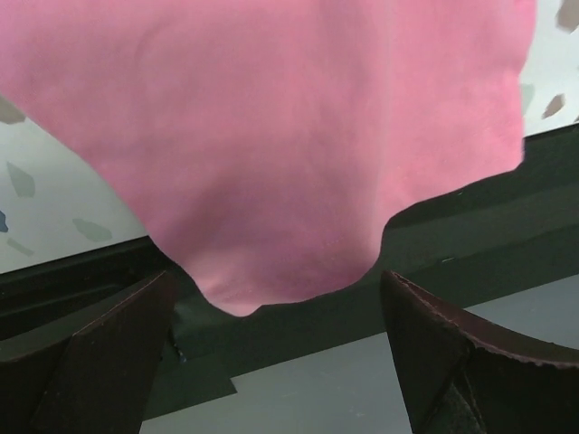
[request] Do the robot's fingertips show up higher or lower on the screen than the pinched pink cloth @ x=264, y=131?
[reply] lower
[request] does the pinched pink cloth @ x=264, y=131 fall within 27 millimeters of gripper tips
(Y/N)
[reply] N
